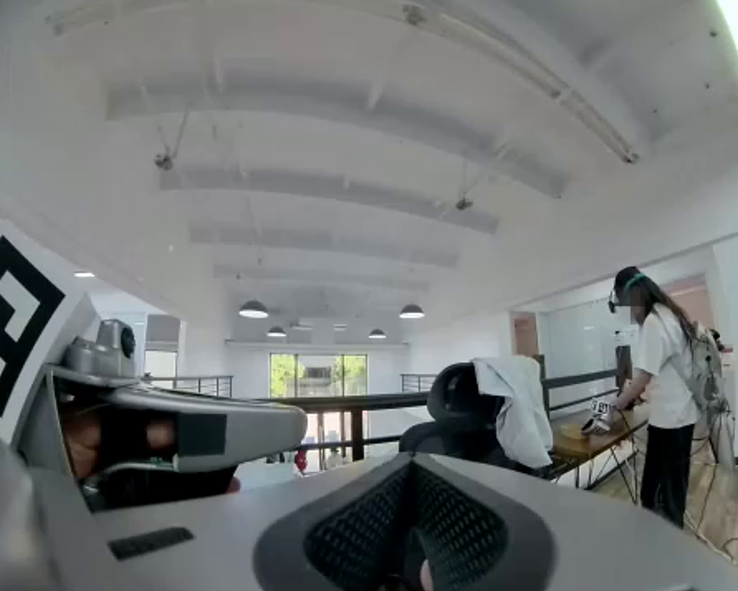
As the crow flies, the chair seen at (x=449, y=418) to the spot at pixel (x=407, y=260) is 4.8 m.
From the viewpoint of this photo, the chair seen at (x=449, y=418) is 0.6 m away.
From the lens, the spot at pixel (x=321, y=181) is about 3.6 m away.
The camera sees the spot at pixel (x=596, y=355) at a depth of 3.4 m.
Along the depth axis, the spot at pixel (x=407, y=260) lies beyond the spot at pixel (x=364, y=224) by 0.7 m.
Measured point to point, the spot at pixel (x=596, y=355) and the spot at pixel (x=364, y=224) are 4.9 m apart.
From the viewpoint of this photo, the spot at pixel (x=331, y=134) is 2.8 m away.
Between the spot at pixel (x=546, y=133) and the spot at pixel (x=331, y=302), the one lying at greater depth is the spot at pixel (x=331, y=302).
